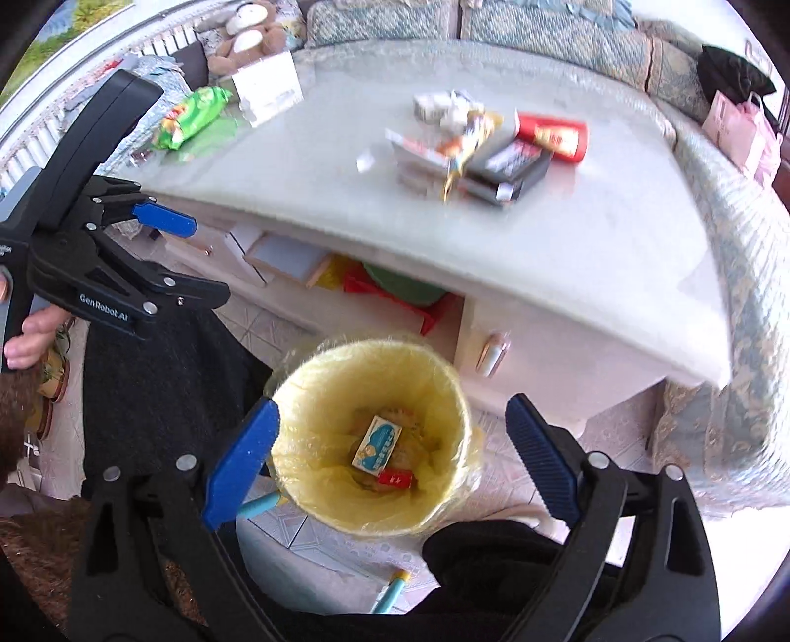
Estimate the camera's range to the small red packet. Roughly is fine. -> 489 millimetres
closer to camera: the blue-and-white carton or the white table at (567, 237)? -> the white table
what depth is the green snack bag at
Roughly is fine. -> 456 millimetres
